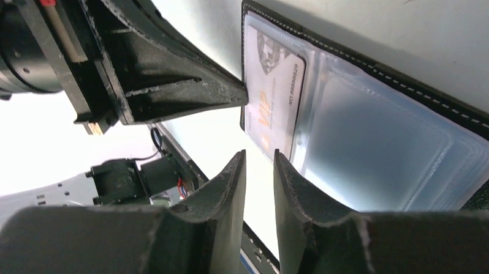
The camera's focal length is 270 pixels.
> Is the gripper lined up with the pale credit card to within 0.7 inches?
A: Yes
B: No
B: No
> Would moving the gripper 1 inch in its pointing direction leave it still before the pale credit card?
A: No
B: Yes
B: Yes
